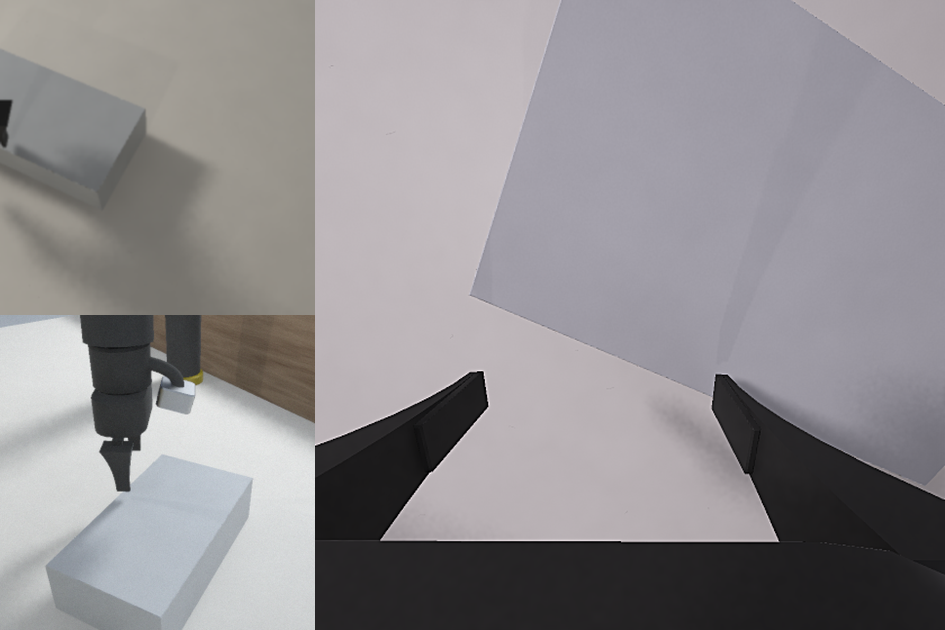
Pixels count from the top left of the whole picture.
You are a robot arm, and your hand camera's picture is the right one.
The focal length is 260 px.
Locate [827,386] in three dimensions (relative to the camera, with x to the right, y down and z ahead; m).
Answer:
(0.087, 0.031, 0.112)

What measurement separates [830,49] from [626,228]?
8.3 centimetres

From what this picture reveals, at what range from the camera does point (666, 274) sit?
0.098 metres

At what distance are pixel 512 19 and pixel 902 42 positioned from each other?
0.653 feet

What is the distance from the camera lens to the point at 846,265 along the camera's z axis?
98mm

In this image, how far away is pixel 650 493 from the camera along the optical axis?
209mm

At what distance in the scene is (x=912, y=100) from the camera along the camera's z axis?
8.4 centimetres

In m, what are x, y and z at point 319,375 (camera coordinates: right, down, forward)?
(-0.213, 0.041, 0.176)

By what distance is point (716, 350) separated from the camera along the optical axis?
0.350ft

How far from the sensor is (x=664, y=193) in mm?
90

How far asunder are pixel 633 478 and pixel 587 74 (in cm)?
24.1

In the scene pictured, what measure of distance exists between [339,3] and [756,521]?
1.387 feet

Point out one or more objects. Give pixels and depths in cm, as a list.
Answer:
- box [736, 215]: 9.3 cm

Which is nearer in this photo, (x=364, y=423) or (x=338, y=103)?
(x=338, y=103)

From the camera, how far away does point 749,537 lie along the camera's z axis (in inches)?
8.82

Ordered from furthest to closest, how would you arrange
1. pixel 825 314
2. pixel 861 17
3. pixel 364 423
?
pixel 364 423 > pixel 861 17 > pixel 825 314

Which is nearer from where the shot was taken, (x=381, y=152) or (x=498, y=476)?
(x=381, y=152)

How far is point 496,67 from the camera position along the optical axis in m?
0.132
